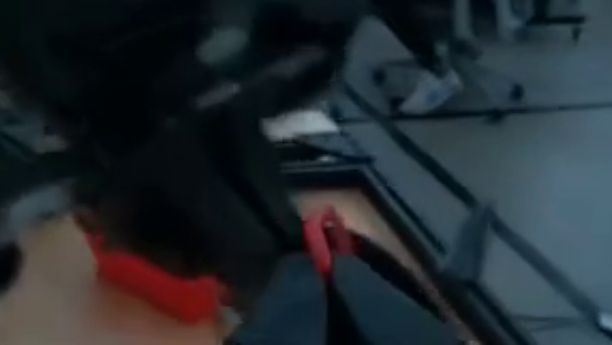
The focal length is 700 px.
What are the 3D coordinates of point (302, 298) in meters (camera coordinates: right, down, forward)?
(-0.001, 0.015, 0.085)

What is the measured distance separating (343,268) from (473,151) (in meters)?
2.715

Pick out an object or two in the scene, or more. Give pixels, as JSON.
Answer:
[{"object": "red wire", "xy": [319, 230]}]

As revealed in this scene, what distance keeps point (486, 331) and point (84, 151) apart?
0.306m

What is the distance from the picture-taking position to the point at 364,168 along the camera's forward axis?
62.5cm

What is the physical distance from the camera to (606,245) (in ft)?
7.079

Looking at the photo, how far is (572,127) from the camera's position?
2995mm

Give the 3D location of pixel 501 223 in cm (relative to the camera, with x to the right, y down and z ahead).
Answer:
(60.6, 16.0, 221.9)

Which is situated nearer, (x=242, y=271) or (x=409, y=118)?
(x=242, y=271)

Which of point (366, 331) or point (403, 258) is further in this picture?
point (403, 258)

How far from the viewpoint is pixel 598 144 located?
2842 millimetres

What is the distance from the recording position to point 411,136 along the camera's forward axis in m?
2.832

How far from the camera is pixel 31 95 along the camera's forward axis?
0.228m

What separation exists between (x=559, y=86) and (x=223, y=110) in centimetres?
351.0

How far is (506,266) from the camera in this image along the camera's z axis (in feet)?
6.604

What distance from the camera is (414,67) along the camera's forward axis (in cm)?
336.6

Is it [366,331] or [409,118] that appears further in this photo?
[409,118]

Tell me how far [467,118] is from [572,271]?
3.747 ft
